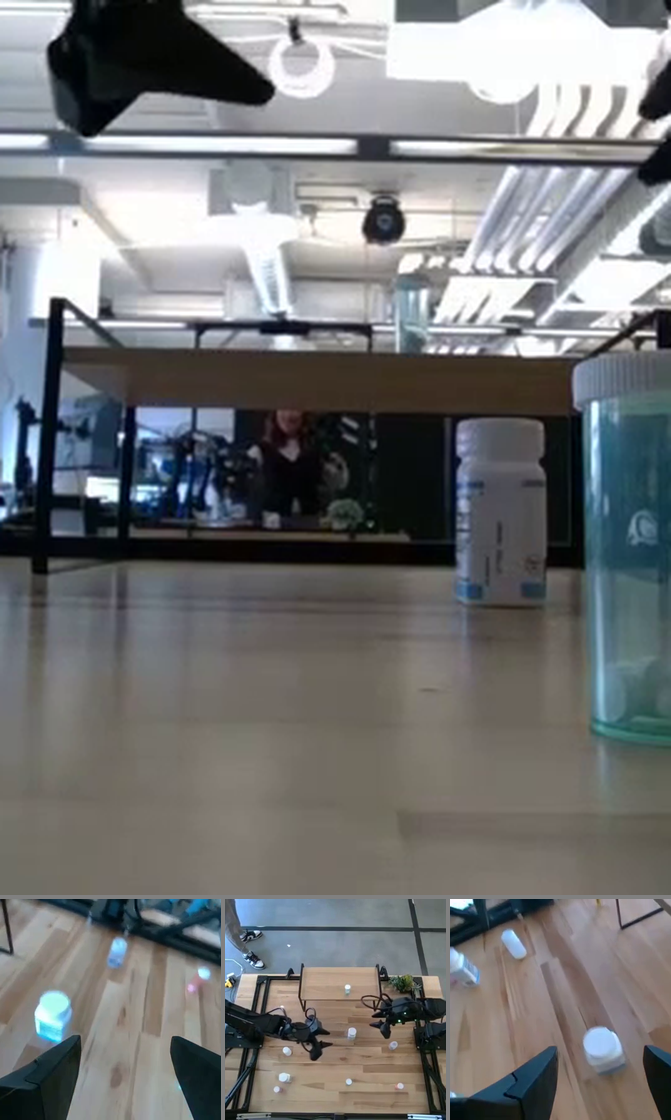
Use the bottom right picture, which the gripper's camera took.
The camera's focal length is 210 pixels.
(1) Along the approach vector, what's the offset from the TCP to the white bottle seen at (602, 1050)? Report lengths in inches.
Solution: 5.2 inches
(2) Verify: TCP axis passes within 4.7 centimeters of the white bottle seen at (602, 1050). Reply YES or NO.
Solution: NO
